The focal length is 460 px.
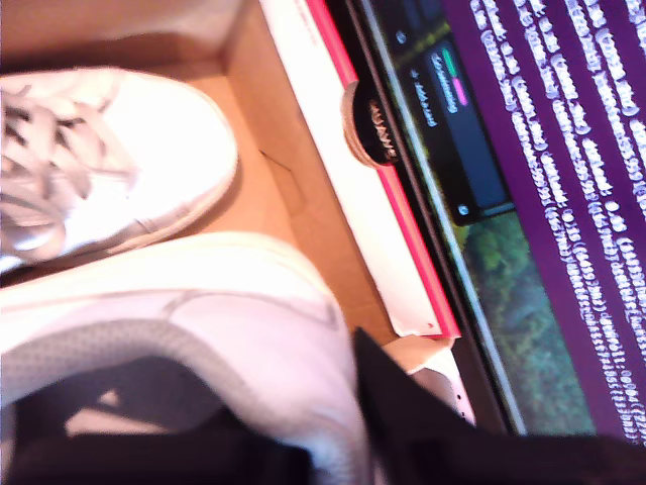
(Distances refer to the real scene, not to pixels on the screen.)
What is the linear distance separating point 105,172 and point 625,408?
0.23m

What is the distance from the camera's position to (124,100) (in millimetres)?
215

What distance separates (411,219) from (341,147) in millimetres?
51

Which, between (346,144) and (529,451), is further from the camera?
(346,144)

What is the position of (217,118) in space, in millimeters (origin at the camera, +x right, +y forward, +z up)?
(-60, 249, 67)

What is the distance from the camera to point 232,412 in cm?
8.1

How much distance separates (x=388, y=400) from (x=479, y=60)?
0.14 meters

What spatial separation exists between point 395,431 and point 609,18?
0.14m

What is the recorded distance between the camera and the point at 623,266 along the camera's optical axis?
158 mm

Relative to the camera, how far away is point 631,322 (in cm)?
16.1

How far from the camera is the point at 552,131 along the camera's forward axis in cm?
16.3

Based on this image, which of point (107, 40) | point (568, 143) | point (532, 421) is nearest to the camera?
point (568, 143)

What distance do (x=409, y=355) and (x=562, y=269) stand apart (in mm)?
71

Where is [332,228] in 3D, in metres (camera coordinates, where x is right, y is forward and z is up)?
(0.002, 0.261, 0.008)

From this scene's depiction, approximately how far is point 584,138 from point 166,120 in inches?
7.15

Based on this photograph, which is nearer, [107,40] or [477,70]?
[477,70]

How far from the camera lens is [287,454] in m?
0.08

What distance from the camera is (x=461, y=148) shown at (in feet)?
0.62

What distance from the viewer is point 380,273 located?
0.762 feet

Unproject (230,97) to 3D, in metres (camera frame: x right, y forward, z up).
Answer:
(-0.066, 0.306, 0.097)

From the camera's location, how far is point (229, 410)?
8.6cm

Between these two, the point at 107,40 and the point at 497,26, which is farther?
the point at 107,40

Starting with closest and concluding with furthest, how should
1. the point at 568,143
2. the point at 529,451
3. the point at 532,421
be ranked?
the point at 529,451
the point at 568,143
the point at 532,421
